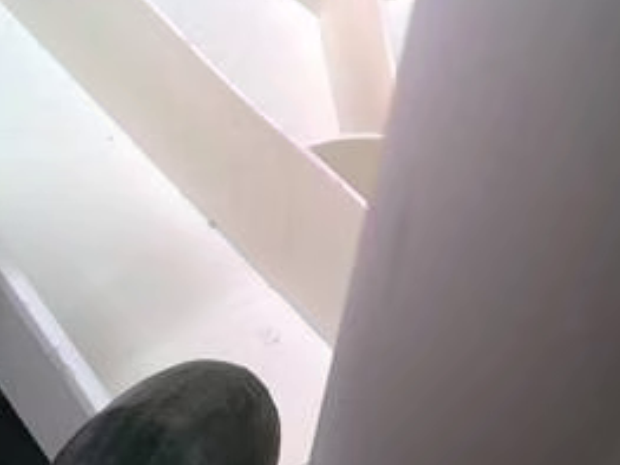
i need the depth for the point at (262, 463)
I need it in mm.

86 millimetres

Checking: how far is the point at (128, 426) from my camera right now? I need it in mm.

74 millimetres

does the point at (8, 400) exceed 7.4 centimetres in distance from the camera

yep

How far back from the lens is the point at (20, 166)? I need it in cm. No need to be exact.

21 centimetres

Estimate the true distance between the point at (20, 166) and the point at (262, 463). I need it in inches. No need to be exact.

5 inches

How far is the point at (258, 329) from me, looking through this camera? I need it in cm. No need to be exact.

18 centimetres

